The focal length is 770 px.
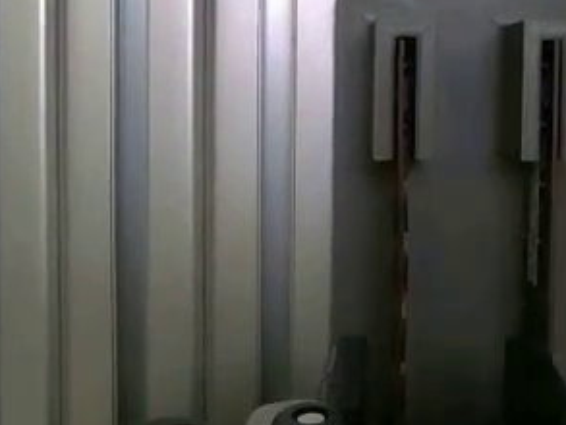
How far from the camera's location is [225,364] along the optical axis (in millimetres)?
224

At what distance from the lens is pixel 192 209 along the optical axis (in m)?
0.218

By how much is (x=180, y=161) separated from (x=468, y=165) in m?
0.079

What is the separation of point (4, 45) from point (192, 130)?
0.055 m

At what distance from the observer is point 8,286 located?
0.736 ft

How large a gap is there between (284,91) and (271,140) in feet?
0.046

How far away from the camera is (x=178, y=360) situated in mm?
225

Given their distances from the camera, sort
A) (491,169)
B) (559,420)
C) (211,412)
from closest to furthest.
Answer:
(559,420)
(491,169)
(211,412)

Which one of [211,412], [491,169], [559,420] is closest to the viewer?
[559,420]

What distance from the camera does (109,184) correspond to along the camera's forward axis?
0.715 feet

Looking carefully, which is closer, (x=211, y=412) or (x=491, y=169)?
(x=491, y=169)

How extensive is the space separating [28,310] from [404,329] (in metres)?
0.104

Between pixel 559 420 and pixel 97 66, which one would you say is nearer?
pixel 559 420

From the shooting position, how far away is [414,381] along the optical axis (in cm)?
21.3

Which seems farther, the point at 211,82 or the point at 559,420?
the point at 211,82

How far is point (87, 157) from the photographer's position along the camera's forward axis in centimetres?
21.7

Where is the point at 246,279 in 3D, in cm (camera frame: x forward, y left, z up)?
(22.0, 1.0, -1.8)

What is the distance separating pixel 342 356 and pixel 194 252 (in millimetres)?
85

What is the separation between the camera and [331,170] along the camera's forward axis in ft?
0.695

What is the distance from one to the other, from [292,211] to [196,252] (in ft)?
0.095

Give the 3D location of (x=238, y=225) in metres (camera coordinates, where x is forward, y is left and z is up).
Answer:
(0.217, 0.012, -0.003)

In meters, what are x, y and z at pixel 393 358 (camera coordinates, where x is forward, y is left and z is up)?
(0.210, -0.030, -0.039)

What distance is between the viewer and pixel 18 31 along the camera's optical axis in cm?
21.3
